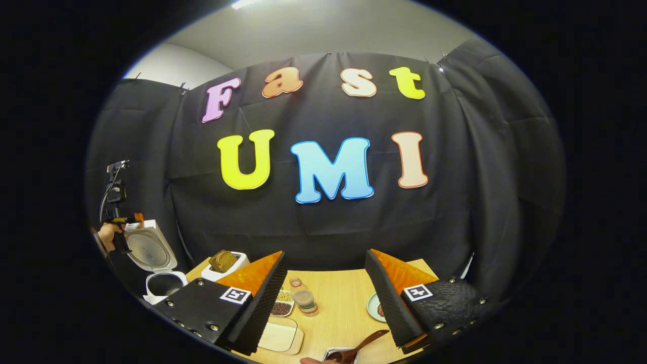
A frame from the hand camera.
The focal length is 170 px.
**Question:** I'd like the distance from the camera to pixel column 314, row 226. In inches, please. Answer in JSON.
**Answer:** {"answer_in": 28.0}

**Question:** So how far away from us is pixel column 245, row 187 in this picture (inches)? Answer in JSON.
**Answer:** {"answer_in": 28.4}

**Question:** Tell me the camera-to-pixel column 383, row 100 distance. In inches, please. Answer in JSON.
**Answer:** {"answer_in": 27.5}

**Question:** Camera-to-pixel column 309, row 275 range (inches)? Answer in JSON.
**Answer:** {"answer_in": 23.8}

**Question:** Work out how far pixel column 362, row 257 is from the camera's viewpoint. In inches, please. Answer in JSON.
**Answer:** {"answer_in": 27.3}

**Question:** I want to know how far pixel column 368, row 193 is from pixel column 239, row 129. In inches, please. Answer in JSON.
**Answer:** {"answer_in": 29.2}

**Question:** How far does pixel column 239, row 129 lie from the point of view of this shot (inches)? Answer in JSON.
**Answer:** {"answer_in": 28.4}

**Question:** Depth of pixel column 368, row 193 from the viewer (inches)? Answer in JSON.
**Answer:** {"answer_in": 27.4}

